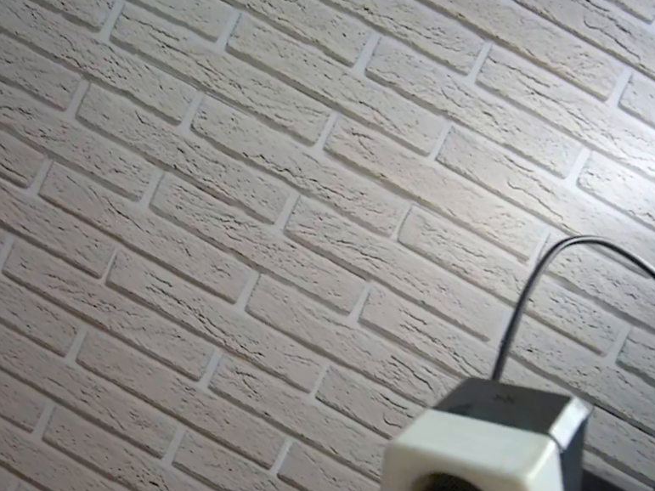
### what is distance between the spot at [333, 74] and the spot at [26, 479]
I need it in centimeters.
About 55.0 centimeters

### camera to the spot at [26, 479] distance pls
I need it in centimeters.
About 57.8 centimeters

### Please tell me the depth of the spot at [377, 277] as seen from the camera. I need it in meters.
About 0.663 meters

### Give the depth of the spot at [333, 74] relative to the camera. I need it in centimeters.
About 67.4 centimeters

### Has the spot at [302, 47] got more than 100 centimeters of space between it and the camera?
No

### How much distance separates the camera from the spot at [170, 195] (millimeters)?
About 634 millimeters

